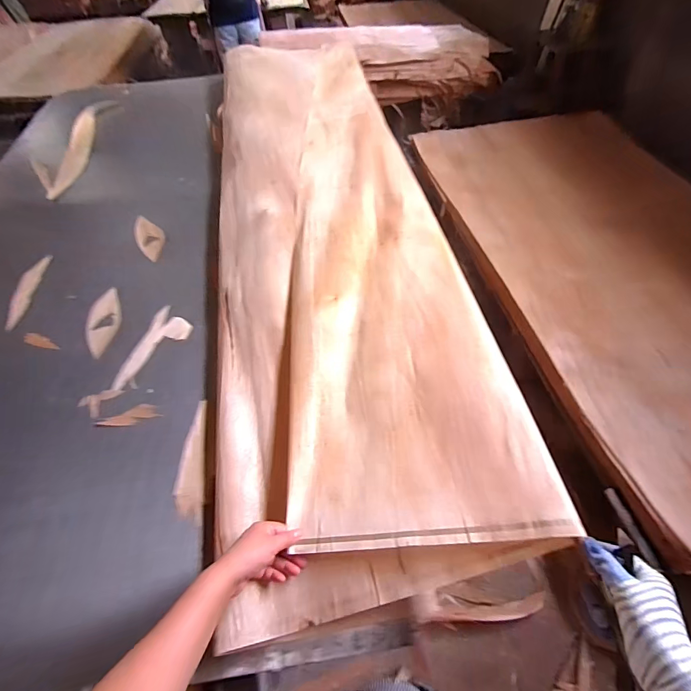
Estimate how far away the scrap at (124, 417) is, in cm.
76.5
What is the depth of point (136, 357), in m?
0.84
